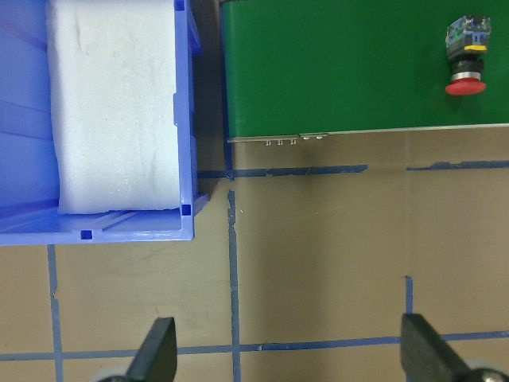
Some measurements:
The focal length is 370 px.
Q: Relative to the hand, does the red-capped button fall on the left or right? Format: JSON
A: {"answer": "right"}
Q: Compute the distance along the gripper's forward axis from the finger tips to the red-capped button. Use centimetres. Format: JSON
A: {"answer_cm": 26}
